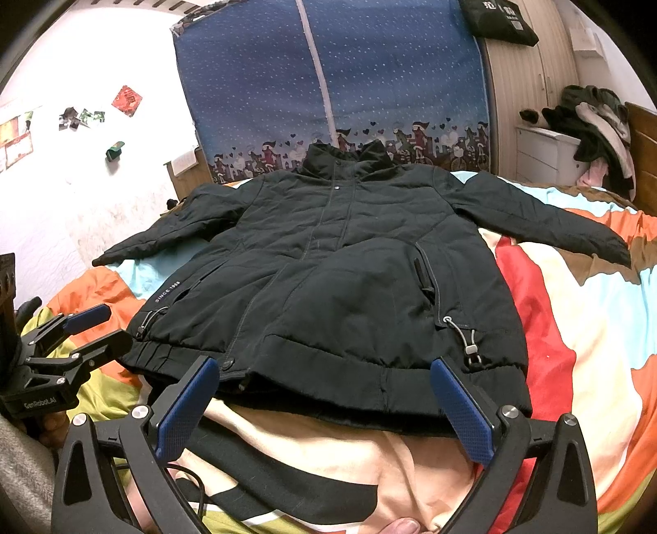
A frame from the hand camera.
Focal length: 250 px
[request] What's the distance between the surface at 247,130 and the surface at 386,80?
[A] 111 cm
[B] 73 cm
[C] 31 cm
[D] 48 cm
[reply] B
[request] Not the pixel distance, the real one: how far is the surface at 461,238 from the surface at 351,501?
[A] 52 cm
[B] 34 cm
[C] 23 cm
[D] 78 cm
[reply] B
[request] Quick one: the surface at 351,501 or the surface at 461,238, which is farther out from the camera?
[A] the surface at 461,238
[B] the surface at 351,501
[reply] A
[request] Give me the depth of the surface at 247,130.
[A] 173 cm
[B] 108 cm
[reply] B
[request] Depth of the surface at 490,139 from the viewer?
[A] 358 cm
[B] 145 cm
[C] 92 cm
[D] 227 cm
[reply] C
